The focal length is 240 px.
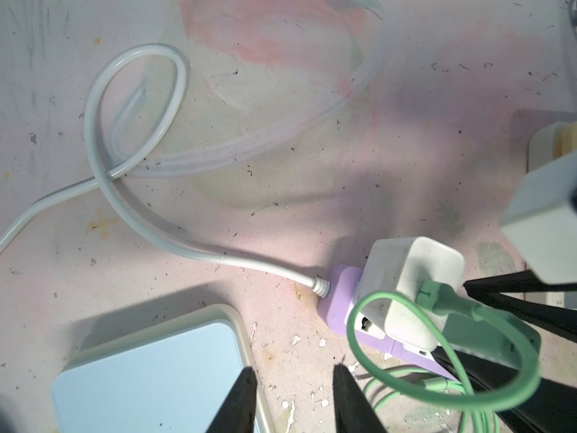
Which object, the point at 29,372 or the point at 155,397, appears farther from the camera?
the point at 29,372

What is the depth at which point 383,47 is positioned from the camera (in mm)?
231

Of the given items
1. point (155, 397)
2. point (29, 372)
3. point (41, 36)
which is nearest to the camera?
point (155, 397)

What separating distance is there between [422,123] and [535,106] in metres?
0.119

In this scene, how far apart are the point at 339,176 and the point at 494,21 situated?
8.37 inches

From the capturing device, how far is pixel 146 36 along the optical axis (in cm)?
21.6

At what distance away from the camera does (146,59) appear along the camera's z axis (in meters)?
0.214

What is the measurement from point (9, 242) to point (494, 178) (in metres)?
0.415

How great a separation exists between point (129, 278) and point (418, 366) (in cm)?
25.2

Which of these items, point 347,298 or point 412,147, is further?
point 412,147

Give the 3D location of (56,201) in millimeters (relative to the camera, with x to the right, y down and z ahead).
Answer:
(-183, -11, 197)

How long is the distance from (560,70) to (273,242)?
323 mm

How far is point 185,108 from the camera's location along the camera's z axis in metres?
0.213

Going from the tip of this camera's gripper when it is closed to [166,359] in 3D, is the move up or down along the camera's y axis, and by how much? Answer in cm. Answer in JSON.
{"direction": "down", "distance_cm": 3.8}

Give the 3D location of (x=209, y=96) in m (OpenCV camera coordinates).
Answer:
(-0.067, -0.095, 0.215)

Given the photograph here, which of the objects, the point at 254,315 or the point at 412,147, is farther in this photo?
the point at 412,147

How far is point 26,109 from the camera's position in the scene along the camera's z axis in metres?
0.202

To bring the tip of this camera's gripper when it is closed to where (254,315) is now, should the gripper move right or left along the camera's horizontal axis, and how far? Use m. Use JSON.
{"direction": "left", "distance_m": 0.031}

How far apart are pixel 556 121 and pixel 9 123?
48.3cm

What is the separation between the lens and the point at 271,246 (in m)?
0.206

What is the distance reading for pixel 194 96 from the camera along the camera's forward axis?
0.214 metres

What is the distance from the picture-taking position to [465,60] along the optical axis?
0.774 ft

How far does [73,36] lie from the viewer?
0.692ft

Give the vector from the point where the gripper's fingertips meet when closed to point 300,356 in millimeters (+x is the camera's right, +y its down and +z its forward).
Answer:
(8, 55, 107)

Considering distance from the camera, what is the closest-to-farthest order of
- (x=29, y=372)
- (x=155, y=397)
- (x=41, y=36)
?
(x=155, y=397)
(x=29, y=372)
(x=41, y=36)

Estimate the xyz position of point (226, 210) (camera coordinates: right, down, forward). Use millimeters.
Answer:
(-52, -4, 207)

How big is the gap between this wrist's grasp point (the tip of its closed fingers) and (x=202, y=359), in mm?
105
